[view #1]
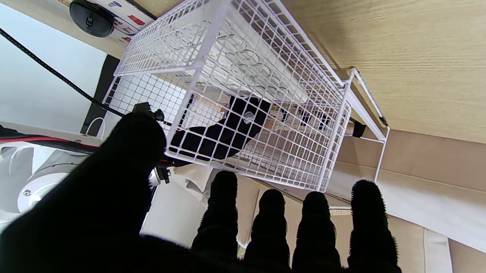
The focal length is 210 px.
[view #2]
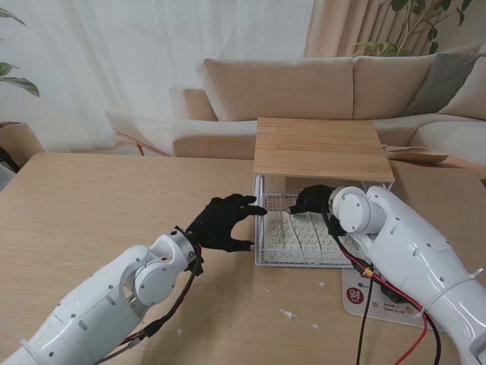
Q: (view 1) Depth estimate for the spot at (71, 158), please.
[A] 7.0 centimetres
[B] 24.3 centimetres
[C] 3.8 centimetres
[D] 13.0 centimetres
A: B
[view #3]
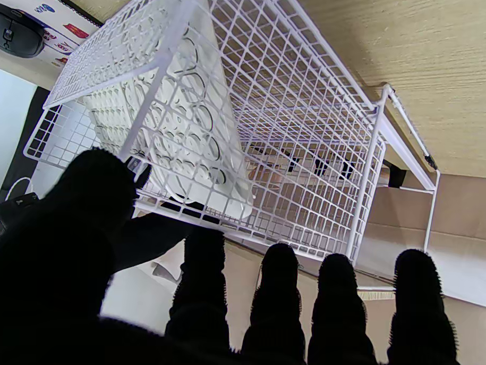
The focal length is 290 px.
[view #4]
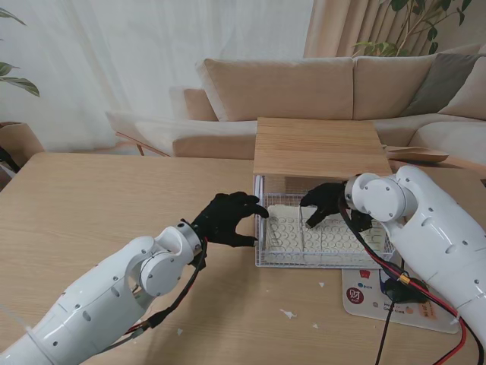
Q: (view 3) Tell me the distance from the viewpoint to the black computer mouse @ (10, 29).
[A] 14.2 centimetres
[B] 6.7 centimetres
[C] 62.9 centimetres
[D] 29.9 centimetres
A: D
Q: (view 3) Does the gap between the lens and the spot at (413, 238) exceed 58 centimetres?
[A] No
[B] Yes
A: A
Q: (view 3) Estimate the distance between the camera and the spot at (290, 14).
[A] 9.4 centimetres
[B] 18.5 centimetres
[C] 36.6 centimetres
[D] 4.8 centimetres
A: B
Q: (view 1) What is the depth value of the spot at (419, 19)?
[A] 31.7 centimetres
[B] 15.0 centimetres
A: B
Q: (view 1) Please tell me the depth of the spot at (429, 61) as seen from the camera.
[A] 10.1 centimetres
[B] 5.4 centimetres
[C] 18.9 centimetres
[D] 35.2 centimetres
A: C
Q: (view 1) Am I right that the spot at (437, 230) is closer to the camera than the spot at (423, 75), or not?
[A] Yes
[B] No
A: B
